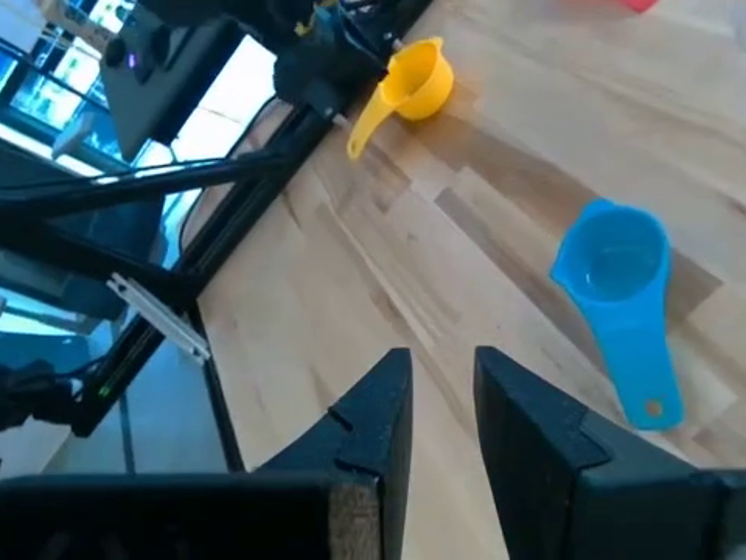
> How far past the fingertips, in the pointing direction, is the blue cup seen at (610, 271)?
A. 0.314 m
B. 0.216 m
B
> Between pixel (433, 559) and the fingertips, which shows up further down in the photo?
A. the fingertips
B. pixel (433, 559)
B
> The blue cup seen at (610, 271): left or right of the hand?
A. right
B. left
A
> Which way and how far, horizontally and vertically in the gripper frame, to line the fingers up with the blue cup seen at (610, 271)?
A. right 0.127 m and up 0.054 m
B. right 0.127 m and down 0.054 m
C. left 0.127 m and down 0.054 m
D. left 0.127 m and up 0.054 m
B
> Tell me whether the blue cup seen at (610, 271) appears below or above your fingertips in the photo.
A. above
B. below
A
